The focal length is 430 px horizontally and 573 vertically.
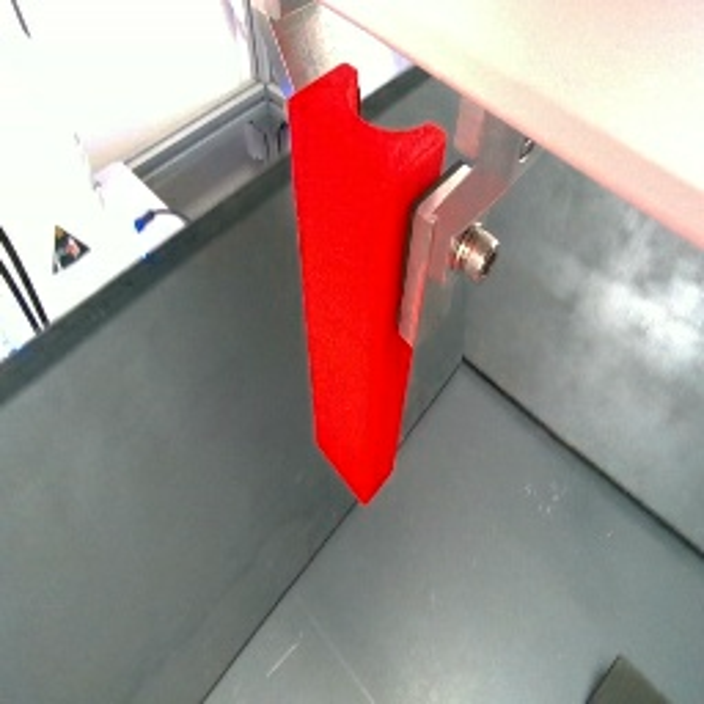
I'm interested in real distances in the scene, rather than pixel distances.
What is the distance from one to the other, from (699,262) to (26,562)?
1.754ft

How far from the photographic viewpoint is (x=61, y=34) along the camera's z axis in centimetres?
63.5

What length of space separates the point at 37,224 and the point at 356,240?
36.7 cm

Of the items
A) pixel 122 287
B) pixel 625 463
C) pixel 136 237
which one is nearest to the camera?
pixel 122 287

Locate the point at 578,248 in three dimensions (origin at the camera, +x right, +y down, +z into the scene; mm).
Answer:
(226, -77, 412)

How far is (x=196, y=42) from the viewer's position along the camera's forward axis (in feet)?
2.573

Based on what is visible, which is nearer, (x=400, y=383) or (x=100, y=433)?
(x=400, y=383)

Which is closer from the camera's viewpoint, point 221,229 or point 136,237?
point 221,229

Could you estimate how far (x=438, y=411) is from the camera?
442 millimetres

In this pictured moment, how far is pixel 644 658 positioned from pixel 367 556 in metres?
0.221

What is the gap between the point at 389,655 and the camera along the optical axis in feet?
1.097

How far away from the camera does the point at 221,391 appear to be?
12.82 inches

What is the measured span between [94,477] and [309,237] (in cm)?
21.7

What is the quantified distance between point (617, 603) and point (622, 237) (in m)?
0.241

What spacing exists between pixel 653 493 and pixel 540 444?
95 millimetres

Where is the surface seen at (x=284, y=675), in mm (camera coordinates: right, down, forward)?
(-46, 185, 329)

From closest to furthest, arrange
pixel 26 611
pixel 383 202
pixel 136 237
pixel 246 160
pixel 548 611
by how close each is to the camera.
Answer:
1. pixel 383 202
2. pixel 26 611
3. pixel 548 611
4. pixel 136 237
5. pixel 246 160

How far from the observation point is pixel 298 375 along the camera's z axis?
359 mm

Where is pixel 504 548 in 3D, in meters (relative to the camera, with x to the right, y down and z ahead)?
(0.140, 0.126, 0.372)

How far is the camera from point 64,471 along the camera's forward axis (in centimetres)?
27.3

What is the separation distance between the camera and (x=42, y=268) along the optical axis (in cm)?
39.1

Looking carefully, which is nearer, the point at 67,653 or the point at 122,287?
the point at 67,653

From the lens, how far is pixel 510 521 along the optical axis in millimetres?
385
